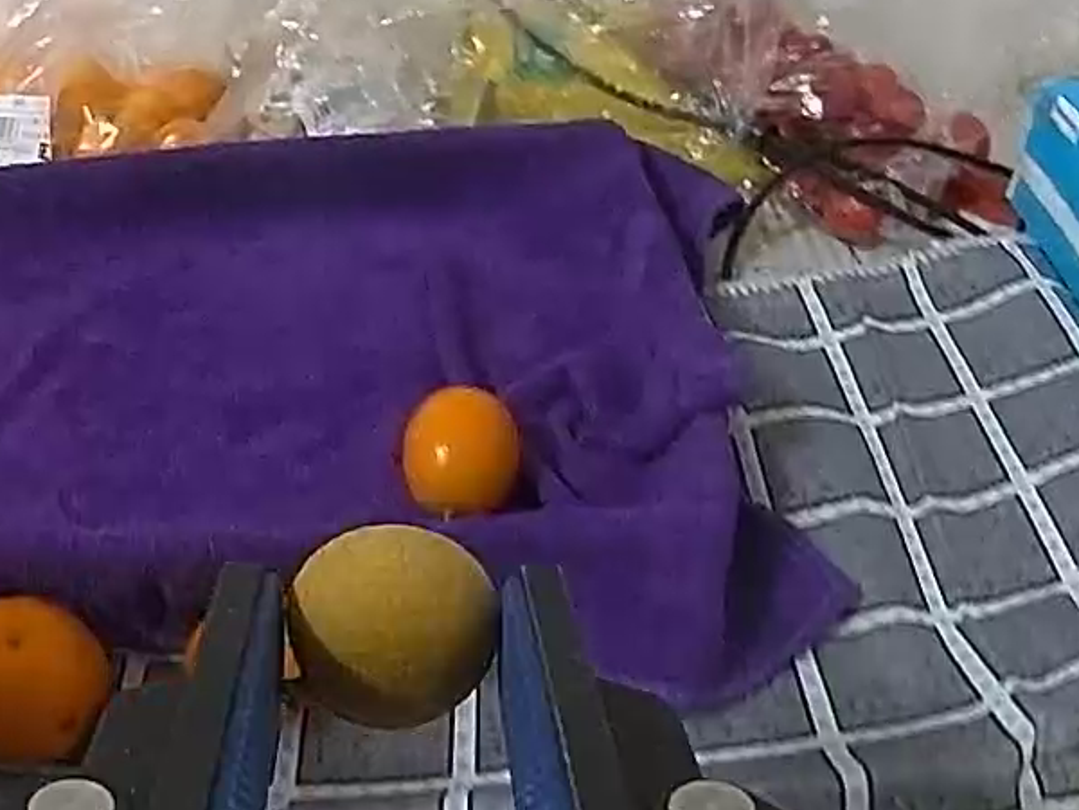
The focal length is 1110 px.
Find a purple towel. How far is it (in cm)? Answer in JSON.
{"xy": [144, 371], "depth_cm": 37.3}
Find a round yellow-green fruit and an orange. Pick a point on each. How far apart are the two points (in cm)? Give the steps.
Round yellow-green fruit: pixel (392, 607), depth ≈ 11.5 cm
Orange: pixel (24, 672), depth ≈ 24.3 cm
Offset in the image plane ≈ 10.2 cm
Depth offset = 24.3 - 11.5 = 12.8 cm
Distance = sqrt(offset in the image plane^2 + depth offset^2) = sqrt(10.2^2 + 12.8^2) = 16.4 cm
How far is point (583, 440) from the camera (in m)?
0.322
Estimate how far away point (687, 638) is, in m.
0.248
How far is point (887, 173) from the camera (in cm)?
40.3
